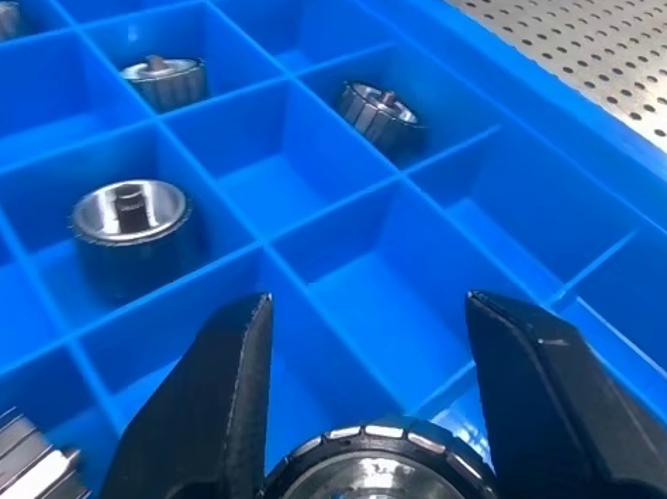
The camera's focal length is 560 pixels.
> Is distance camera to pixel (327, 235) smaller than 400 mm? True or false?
True.
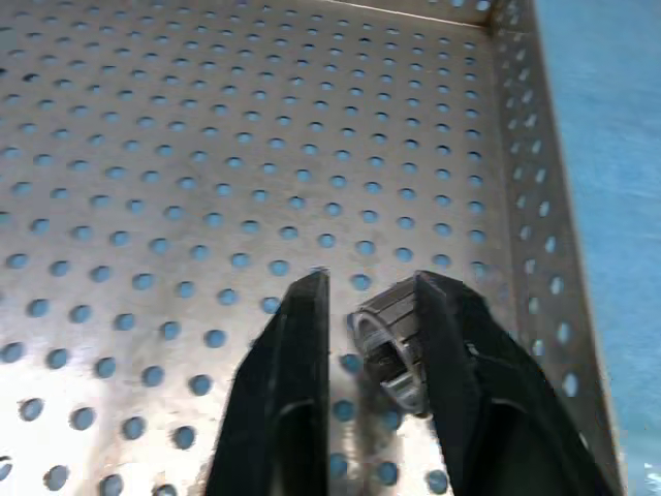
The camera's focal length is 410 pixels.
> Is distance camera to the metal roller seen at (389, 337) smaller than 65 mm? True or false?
False.
